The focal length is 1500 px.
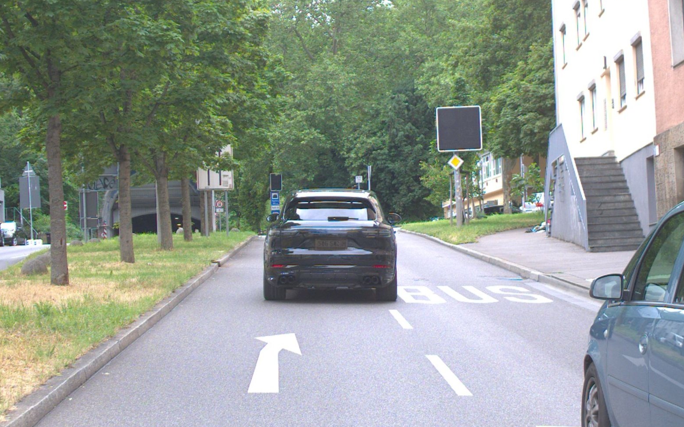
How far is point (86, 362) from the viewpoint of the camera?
1261 cm

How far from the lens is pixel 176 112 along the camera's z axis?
1260 inches

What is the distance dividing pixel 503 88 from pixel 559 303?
4104 centimetres

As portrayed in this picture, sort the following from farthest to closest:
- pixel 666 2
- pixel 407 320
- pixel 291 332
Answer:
pixel 666 2
pixel 407 320
pixel 291 332

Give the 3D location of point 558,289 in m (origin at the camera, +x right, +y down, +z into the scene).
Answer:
(3.75, 1.31, 26.10)

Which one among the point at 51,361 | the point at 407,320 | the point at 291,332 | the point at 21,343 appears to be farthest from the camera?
the point at 407,320

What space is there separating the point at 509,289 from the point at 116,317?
10786 millimetres

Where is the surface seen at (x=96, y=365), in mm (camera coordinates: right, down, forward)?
(-2066, 1274, 12616)

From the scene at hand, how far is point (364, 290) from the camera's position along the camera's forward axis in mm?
21395

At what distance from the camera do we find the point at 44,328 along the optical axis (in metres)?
15.8

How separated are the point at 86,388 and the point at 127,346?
2.79m

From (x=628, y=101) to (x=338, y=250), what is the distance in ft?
61.6

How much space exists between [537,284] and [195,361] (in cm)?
1448

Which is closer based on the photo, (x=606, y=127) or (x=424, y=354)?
(x=424, y=354)

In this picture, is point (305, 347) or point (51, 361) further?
point (305, 347)

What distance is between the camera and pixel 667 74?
32.7 metres

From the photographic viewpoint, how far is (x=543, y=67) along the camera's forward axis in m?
52.9

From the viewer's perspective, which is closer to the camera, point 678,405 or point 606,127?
point 678,405

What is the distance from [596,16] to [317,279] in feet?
81.7

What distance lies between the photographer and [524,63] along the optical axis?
5916 centimetres

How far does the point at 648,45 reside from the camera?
34.4m

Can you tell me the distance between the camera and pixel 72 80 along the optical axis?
2227 centimetres

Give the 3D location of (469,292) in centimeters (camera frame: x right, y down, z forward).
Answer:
(213, 131, 2508)
